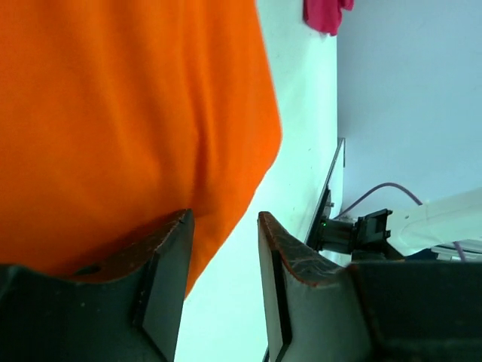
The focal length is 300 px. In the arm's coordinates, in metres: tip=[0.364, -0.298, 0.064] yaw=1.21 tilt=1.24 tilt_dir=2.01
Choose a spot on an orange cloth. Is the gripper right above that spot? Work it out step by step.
Orange cloth: pixel (139, 113)
Where the gripper would land: (191, 212)
Offset right in the picture ~ -0.038 m
Offset up in the picture ~ 0.049 m
Picture right, in the arm's axes = (cos(yaw), sin(yaw)) = (cos(1.21), sin(1.21)) = (0.353, 0.936)
Picture up, in the arm's axes = (-sin(yaw), cos(yaw)) = (-0.936, 0.353)
Move = offset right * picture right + offset up * picture up = -0.038 * (0.353, 0.936) + 0.049 * (-0.936, 0.353) = (-0.059, -0.018) m
New position = tip + move = (0.364, -0.298) + (-0.059, -0.018) = (0.305, -0.316) m
Length of the move = sqrt((-0.059)**2 + (-0.018)**2) = 0.062 m
Lined up (within 0.02 m)? 0.062 >= 0.02, so no
